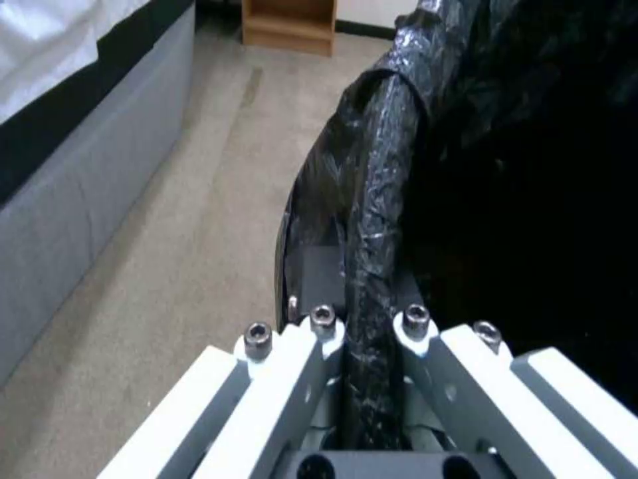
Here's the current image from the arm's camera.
Between the point at x=391, y=183 and the point at x=222, y=289, the greater distance from the camera belongs to the point at x=222, y=289.
Between the point at x=127, y=197 and the point at x=174, y=331, the greater distance from the camera belongs to the point at x=127, y=197.
Between the point at x=450, y=74 and the point at x=208, y=90, the greater distance from the camera belongs to the point at x=208, y=90.
The distance from the camera to the point at x=195, y=88 is 109 centimeters.
